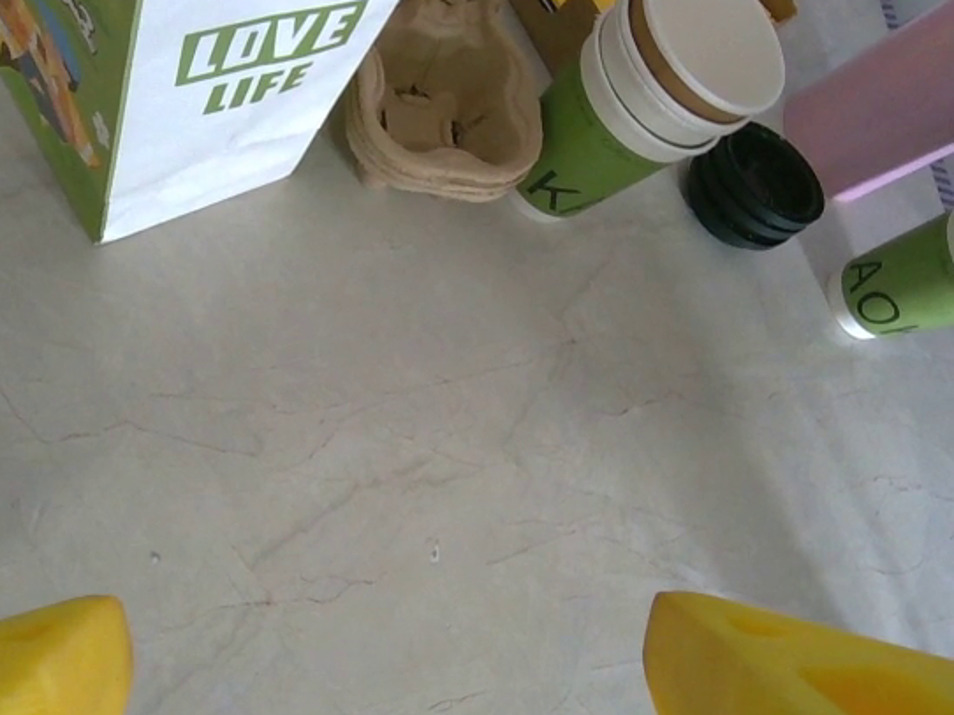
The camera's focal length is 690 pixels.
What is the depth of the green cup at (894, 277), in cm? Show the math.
Actual size ≈ 6.8 cm
Edges: (888, 241), (903, 331)
Apparent size = √((903 − 888)² + (331 − 241)²) = 91 px
Depth = focal length × actual size / apparent size = 690 × 6.8 / 91 = 51.6 cm
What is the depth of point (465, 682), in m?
0.342
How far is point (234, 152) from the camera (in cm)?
30.5
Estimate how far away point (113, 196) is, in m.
0.284
